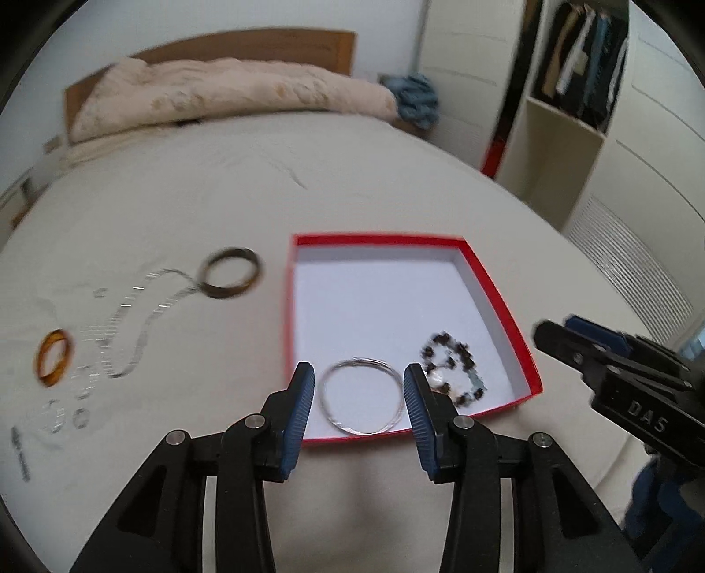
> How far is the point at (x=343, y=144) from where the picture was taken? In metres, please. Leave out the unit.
0.662
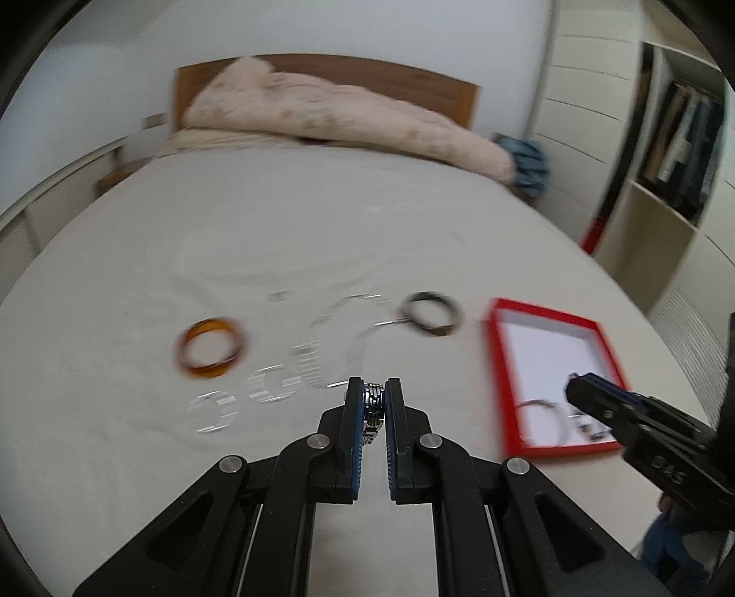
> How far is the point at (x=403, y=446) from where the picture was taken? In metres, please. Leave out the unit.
0.074
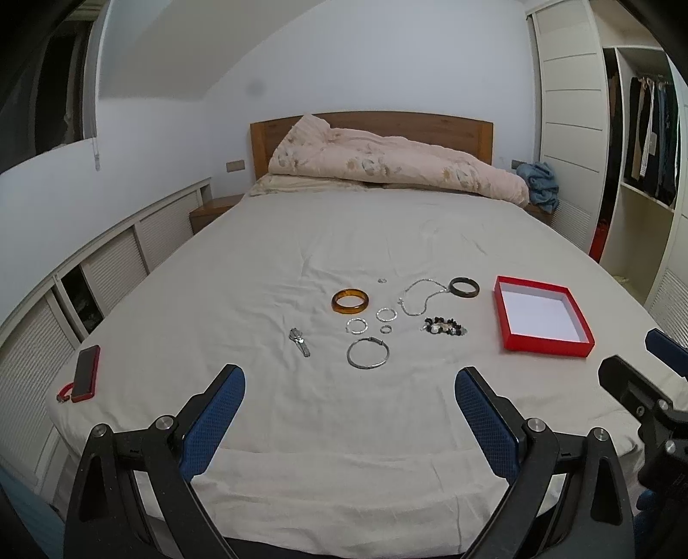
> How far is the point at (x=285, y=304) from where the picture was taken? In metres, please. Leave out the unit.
0.548
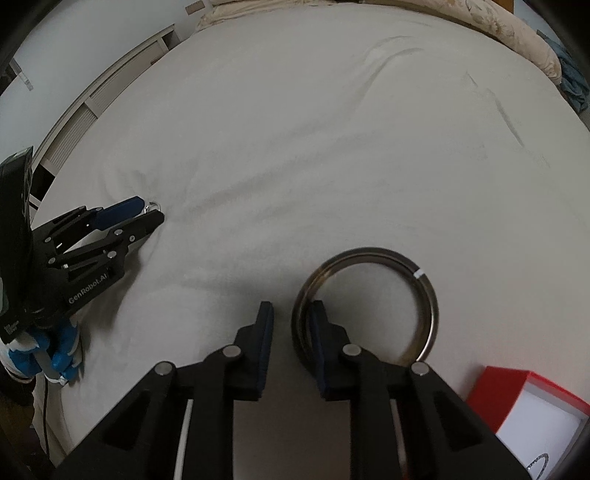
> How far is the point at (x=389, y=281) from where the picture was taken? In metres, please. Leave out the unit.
0.105
